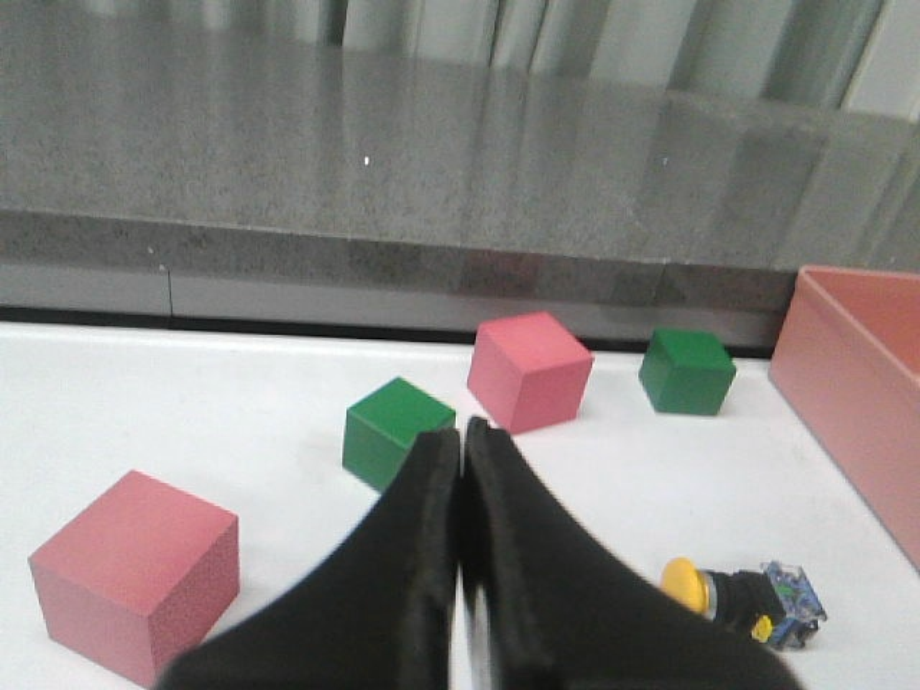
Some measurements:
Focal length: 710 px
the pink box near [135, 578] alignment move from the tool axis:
left by 5 inches / down by 5 inches
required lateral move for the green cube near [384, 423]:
left
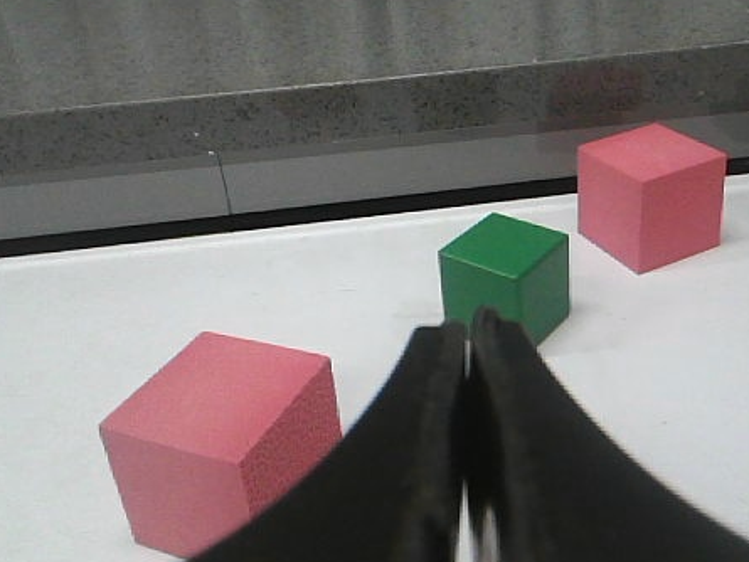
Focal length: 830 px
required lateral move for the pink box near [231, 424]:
left
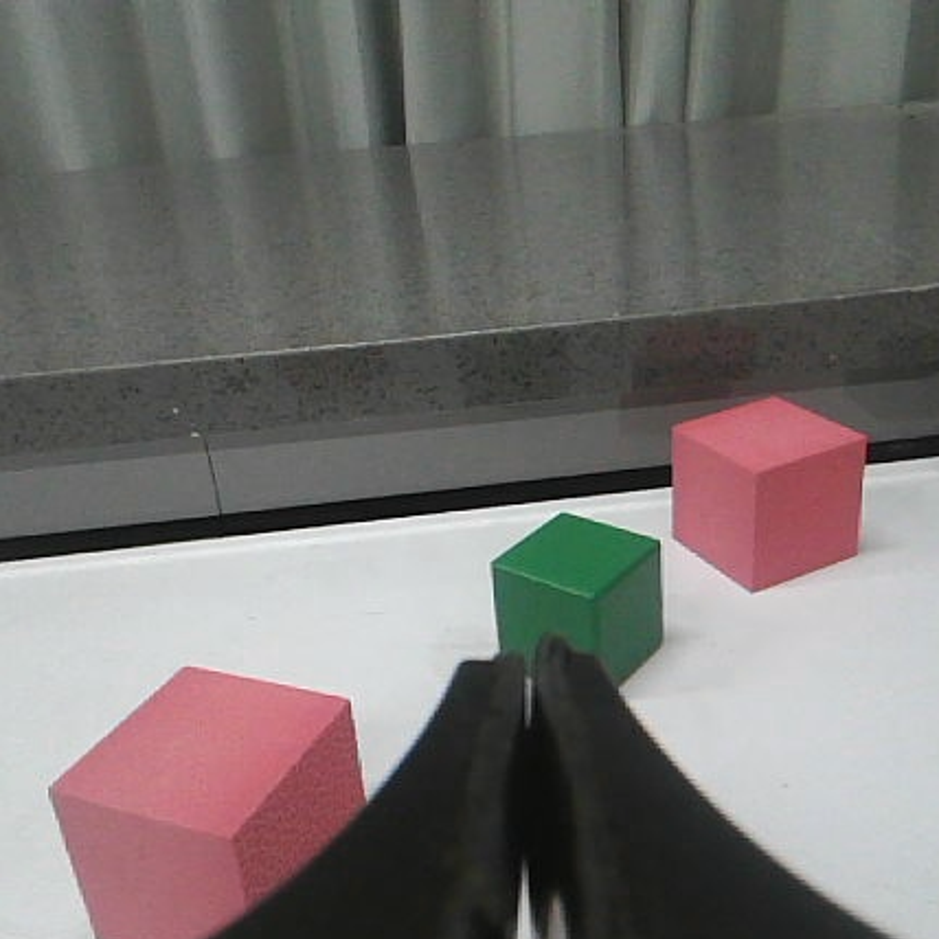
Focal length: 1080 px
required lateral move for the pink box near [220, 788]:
left
